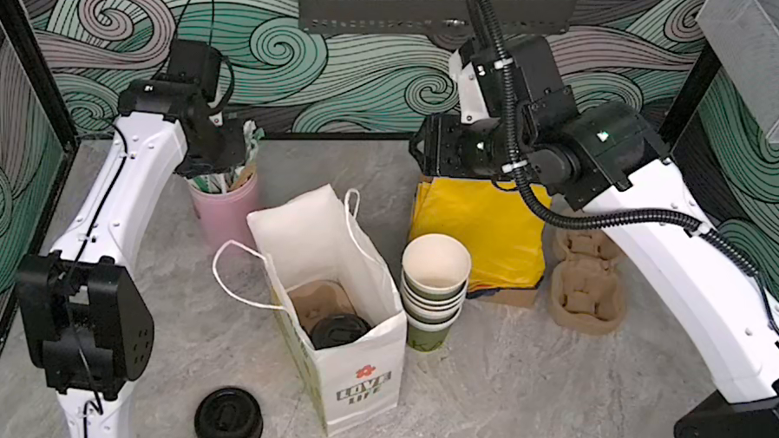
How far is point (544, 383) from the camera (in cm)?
91.6
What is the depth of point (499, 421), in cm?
88.5
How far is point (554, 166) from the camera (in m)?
0.495
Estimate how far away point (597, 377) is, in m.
0.920
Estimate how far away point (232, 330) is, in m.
0.973
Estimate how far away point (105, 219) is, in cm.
55.8
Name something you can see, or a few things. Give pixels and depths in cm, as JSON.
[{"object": "black cage frame post", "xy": [61, 125], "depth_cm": 121.9}, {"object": "stack of black cup lids", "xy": [229, 421], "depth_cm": 83.4}]
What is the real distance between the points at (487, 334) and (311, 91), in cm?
54.2
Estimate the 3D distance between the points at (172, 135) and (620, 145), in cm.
41.3
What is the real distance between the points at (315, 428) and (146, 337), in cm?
37.4
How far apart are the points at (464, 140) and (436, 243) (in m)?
0.240
